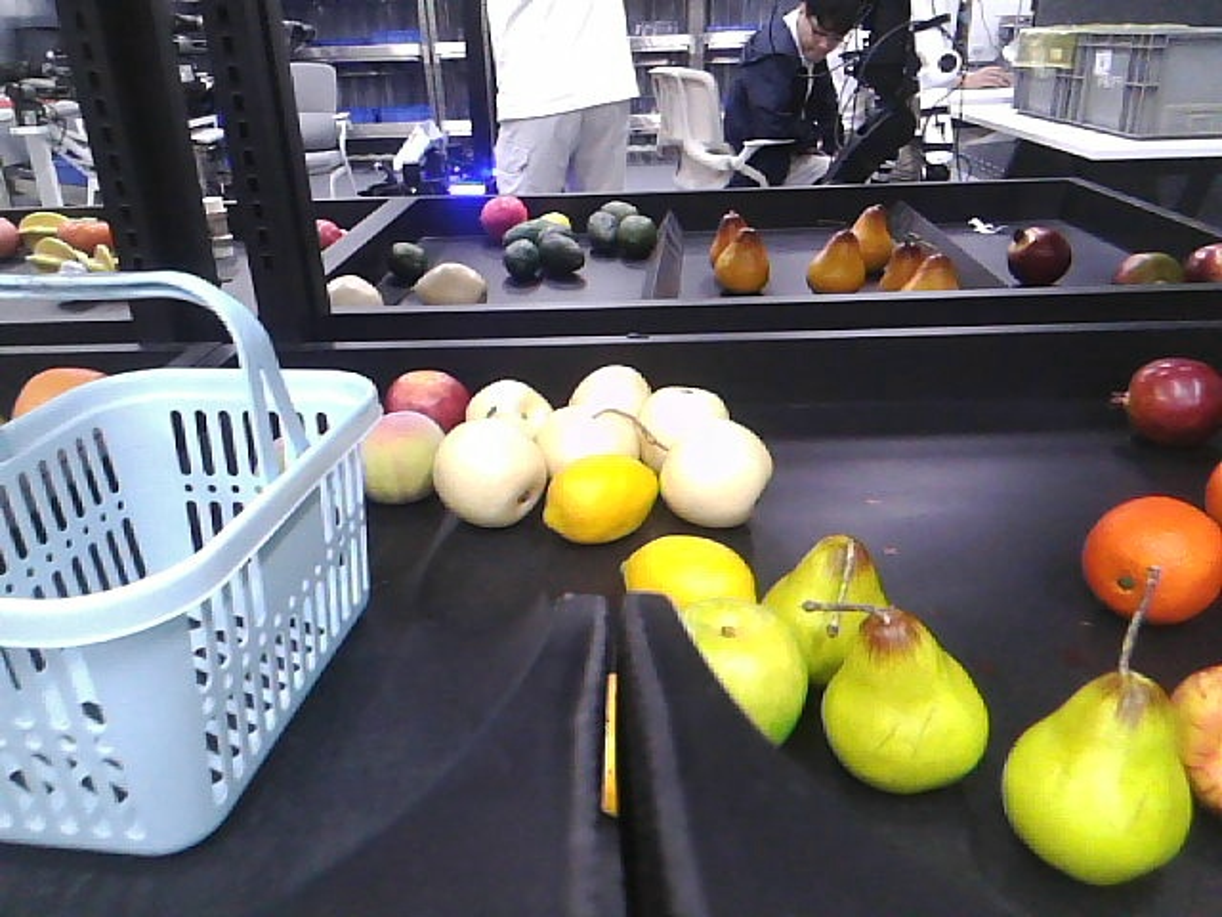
Say which is more distant from the camera: the lemon @ (600, 497) or the red apple @ (1037, 256).
1: the red apple
2: the lemon
Answer: 1
Am I right that the lemon @ (600, 497) is wider than 6 centimeters?
1: Yes
2: No
Answer: 1
I want to know how far the red apple @ (1037, 256) is from the basket @ (155, 516).
1: 185 centimeters
2: 109 centimeters
Answer: 2
Camera-to-basket @ (155, 516) range?
1: 64 centimeters
2: 30 centimeters
Answer: 1
